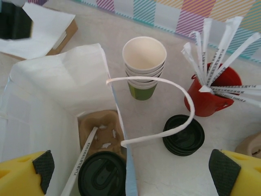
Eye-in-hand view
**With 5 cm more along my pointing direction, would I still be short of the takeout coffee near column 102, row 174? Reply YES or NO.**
YES.

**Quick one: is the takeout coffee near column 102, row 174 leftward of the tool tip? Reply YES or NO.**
YES.

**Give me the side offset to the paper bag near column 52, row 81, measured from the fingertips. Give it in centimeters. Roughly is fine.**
Left 12 cm.

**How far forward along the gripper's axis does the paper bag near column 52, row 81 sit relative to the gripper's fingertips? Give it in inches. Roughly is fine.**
About 7 in.

